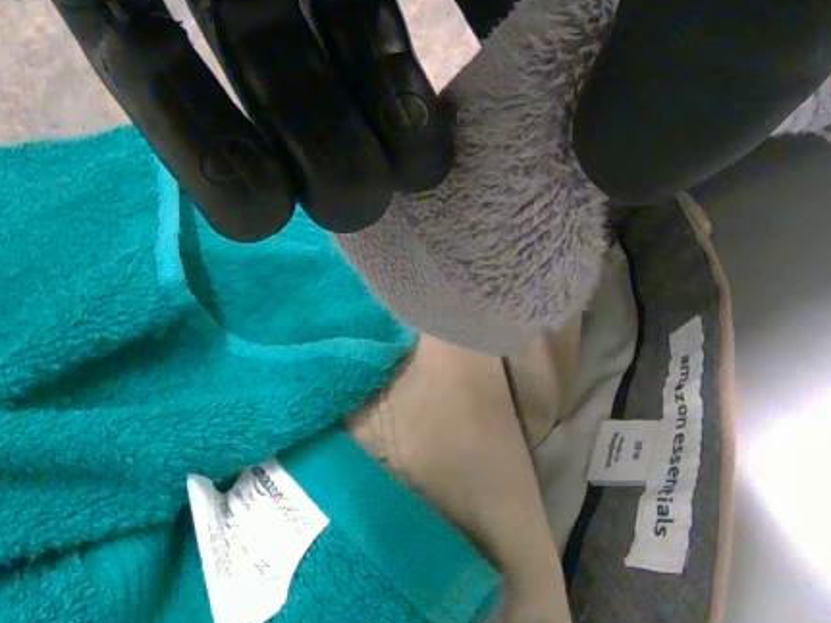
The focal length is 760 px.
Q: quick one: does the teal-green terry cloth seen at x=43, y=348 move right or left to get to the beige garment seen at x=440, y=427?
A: Right.
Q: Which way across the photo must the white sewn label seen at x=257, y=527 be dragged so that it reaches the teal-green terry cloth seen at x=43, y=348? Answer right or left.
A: Left.
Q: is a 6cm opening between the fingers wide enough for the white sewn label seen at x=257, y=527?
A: Yes.
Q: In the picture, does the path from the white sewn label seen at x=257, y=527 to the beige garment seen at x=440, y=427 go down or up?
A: Up.
